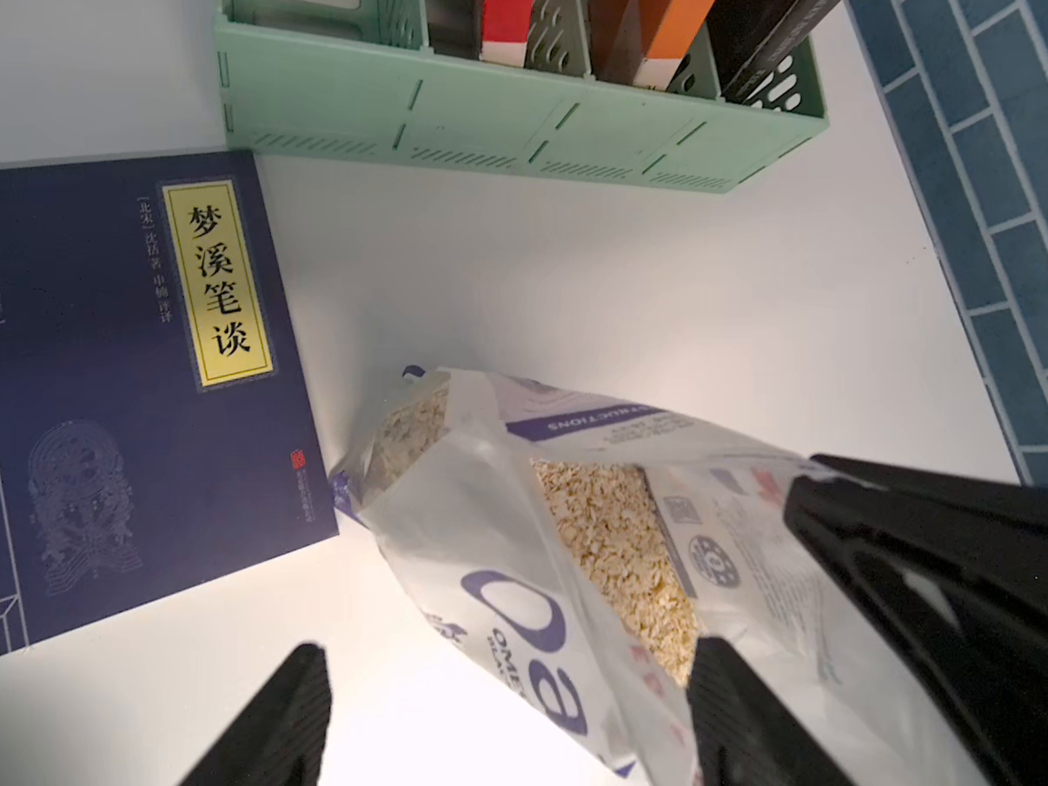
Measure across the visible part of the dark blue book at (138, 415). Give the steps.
Physical size ≈ 18.4 cm
Edges: (96, 161), (168, 595)
Size in pixels = √((168 - 96)² + (595 - 161)²) = 440 px
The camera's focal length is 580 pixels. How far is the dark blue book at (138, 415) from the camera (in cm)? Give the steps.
Depth = focal length · physical size / size in pixels = 580 · 18.4 / 440 = 24.3 cm
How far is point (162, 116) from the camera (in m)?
0.288
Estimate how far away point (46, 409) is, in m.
0.242
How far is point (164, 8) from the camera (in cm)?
29.9
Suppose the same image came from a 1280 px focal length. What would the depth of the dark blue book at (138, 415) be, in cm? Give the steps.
Depth = focal length · physical size / size in pixels = 1280 · 18.4 / 440 = 53.5 cm
